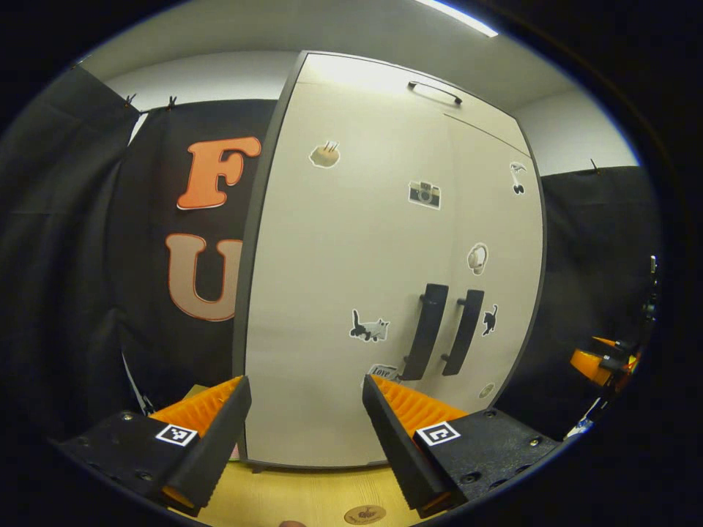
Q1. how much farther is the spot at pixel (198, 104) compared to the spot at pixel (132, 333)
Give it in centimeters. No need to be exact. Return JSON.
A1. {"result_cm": 10}

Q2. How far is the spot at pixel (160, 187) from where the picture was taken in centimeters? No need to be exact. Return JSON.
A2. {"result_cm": 60}

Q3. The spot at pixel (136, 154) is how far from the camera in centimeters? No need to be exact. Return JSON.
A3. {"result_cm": 53}

